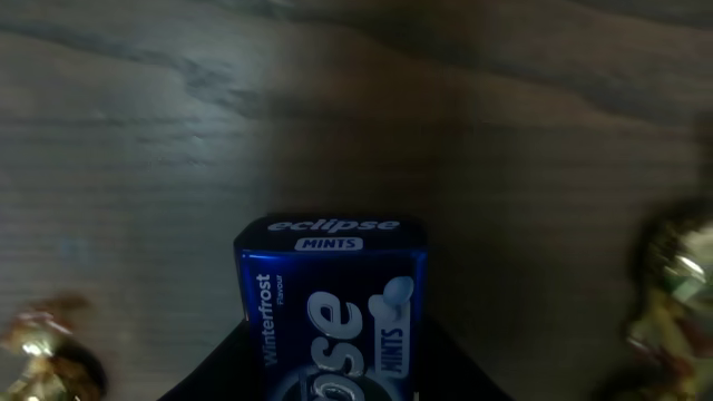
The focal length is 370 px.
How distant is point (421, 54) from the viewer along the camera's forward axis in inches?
3.30

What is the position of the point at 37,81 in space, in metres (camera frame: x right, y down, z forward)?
(-0.074, -0.029, 0.085)

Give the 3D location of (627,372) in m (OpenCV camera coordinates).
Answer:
(0.082, 0.050, 0.108)

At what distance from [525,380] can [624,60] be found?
9.0 centimetres

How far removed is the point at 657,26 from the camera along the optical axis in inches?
3.28

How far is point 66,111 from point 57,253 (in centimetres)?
3.8

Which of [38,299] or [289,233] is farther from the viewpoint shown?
[38,299]

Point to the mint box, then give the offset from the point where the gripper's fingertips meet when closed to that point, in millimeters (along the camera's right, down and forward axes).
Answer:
[331, 294], offset (-5, -13, -29)

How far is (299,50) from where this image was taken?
0.084 meters

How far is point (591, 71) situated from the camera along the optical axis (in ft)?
0.281

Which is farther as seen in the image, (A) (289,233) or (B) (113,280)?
(B) (113,280)

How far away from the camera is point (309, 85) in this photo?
86mm

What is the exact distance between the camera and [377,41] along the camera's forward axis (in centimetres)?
8.3

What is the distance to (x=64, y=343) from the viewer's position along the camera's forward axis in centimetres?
10.2

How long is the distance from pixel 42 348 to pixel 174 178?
61 millimetres

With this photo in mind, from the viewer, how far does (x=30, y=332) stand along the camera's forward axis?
0.330 feet

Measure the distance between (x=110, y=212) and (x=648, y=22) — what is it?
0.453 feet
